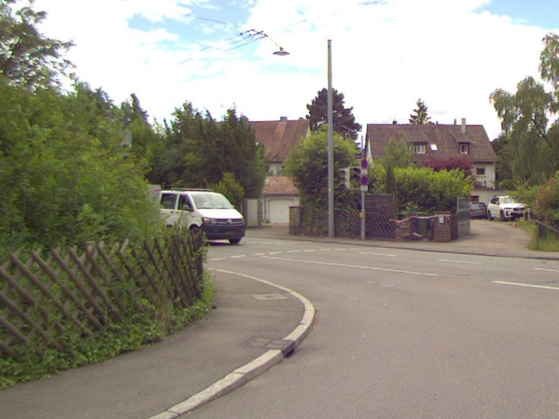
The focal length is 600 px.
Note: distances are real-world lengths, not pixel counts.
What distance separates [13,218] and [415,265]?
9570mm

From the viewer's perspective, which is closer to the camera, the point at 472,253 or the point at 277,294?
the point at 277,294

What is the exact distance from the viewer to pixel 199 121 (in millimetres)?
36159

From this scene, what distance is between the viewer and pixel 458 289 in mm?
10655

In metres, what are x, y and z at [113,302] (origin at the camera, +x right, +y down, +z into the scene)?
(-1.74, 0.96, 6.90)

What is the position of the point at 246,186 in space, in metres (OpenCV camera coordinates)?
(-1.98, -1.41, 39.52)

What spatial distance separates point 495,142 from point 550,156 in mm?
22211

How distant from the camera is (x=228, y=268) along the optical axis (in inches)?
553

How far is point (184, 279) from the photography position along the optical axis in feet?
28.0

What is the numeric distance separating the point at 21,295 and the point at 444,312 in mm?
5433

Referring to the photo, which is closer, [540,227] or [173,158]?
[540,227]

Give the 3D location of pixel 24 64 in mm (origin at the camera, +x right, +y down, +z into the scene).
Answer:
(-6231, -3490, 16427)

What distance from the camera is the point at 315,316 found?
28.4 ft

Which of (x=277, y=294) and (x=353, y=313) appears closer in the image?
(x=353, y=313)

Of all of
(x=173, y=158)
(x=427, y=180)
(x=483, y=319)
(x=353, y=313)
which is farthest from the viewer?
(x=173, y=158)

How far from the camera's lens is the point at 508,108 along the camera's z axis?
5102cm

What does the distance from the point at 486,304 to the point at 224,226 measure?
14512mm

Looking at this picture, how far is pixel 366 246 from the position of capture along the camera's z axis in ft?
65.0

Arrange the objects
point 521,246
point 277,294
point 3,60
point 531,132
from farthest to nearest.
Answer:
point 531,132 → point 521,246 → point 3,60 → point 277,294

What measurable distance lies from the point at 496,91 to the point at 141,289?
150 ft

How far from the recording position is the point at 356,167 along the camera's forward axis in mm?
25318

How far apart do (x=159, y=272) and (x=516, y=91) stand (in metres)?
44.6

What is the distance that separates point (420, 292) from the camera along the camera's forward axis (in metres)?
10.4
